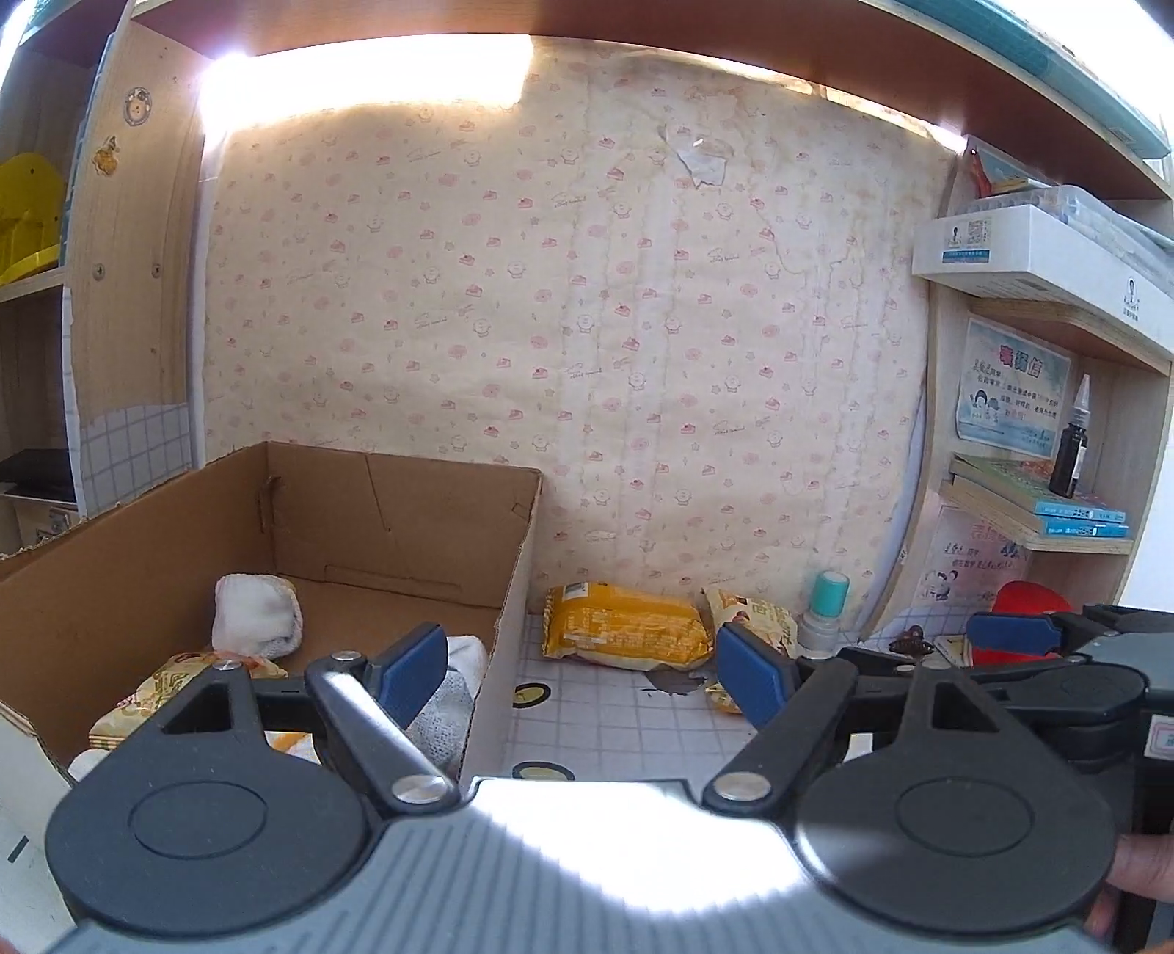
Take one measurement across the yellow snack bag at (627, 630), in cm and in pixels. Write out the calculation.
Real span ≈ 5.5 cm
Opposite edges: (622, 668), (634, 590)
Apparent span = √((634 − 622)² + (668 − 590)²) = 79 px
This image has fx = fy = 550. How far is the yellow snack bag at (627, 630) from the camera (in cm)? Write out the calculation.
Distance = focal length × real span / apparent span = 550 × 5.5 / 79 = 38.3 cm
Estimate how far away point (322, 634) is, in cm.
34.9
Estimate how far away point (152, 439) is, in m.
0.321
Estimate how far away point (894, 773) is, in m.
0.052
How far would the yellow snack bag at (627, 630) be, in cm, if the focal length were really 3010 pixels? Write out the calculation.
Distance = focal length × real span / apparent span = 3010 × 5.5 / 79 = 209.6 cm
